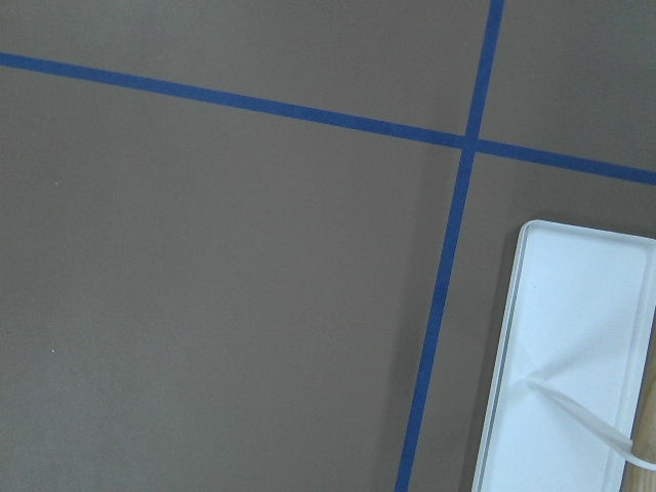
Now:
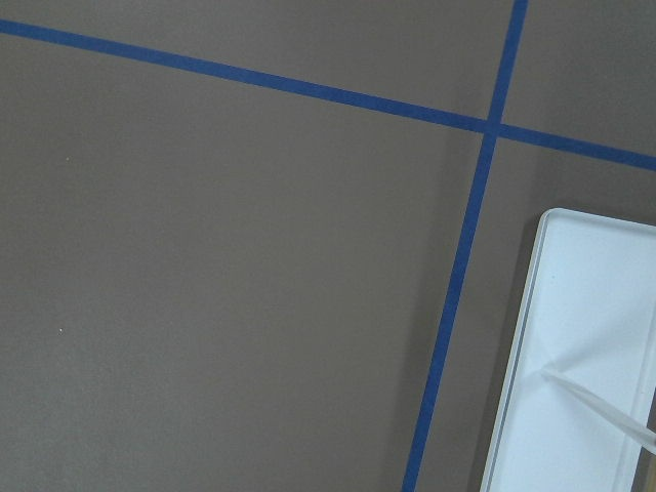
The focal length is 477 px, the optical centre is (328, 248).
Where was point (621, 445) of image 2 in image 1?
[607, 451]
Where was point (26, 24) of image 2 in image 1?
[13, 53]
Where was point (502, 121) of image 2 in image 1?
[480, 136]
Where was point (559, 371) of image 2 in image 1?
[543, 380]
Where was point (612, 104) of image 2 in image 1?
[587, 116]
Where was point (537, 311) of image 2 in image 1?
[520, 321]
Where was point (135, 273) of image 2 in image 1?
[125, 293]
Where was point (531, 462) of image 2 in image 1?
[519, 470]
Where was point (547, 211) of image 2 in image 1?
[527, 223]
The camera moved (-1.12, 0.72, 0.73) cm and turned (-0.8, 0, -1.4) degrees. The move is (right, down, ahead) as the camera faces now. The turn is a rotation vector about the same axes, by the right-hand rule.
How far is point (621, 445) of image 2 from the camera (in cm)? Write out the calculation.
Same point in image 1: (607, 451)
Lens distortion: small
With the camera's turn undone = (607, 451) rotated by (0.8, 0, 1.4) degrees = (600, 450)
Disparity in x = 600 − 621 = -21 px
Pixels from centre = 600 − 328 = 272 px
Depth = (focal length × move right − pixels from centre × move ahead) / disparity = (477 × (-1.12) − 272 × 0.73) / (-21) = (-534.24 − 198.56) / (-21) = -732.8 / (-21) = 34.9 cm
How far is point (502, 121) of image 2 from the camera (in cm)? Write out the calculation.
Same point in image 1: (480, 136)
Lens distortion: small
With the camera's turn undone = (480, 136) rotated by (0.8, 0, 1.4) degrees = (483, 133)
Disparity in x = 483 − 502 = -19 px
Pixels from centre = 483 − 328 = 155 px
Depth = (focal length × move right − pixels from centre × move ahead) / disparity = (477 × (-1.12) − 155 × 0.73) / (-19) = (-534.24 − 113.15) / (-19) = -647.39 / (-19) = 34.1 cm
